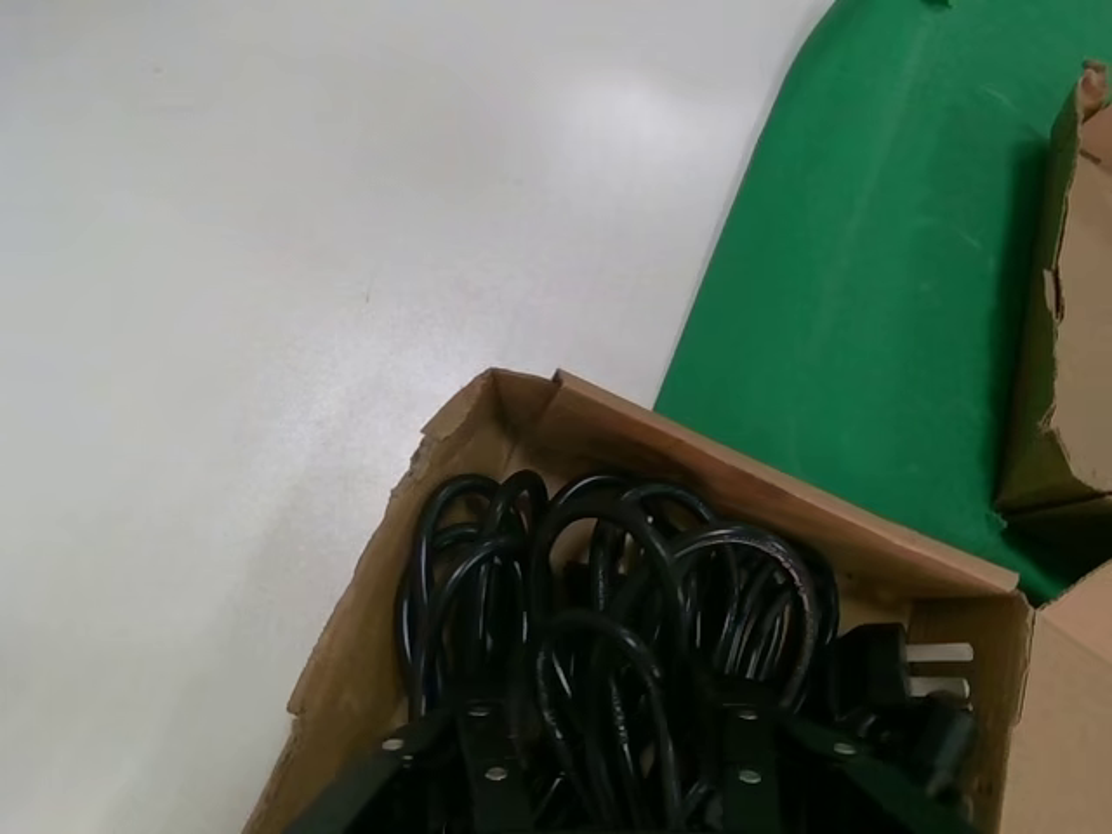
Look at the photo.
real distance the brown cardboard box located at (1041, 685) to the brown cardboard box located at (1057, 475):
8.6 centimetres
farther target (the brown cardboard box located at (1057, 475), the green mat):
The green mat
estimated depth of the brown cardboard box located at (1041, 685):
22.7 centimetres
